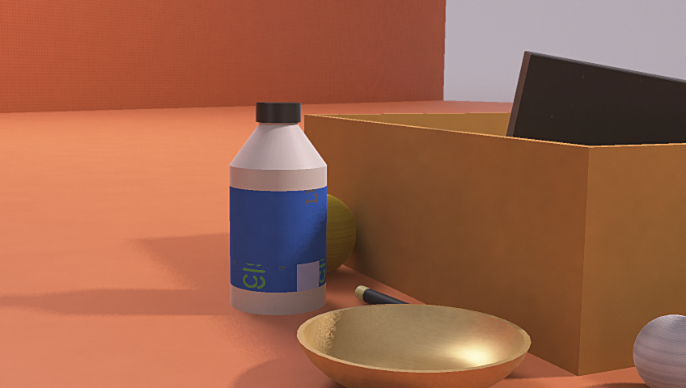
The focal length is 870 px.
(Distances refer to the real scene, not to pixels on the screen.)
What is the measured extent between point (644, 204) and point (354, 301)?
0.219 metres

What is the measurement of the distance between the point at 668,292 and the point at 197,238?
1.562 feet

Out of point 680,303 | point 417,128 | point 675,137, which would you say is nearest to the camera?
point 680,303

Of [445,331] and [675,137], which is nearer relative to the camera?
[445,331]

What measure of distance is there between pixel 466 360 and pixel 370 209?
0.227 m

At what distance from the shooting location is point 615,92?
55.6cm

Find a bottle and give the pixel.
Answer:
[277, 217]

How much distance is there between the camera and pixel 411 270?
61.6 centimetres

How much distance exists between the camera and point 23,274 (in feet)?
2.213

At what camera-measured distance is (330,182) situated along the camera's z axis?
0.737m

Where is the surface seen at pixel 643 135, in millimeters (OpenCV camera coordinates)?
(192, -38, 559)

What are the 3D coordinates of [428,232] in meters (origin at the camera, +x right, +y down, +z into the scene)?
(0.058, 0.026, 0.592)

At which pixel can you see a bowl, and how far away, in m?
(412, 346), 0.481 m

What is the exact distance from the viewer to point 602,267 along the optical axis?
45.4 centimetres

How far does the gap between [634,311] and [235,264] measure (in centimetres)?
25.2

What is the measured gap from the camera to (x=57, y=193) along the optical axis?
113.0cm

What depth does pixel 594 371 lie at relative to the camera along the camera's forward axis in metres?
0.461

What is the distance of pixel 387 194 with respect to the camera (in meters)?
0.644

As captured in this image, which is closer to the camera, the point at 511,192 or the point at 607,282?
the point at 607,282
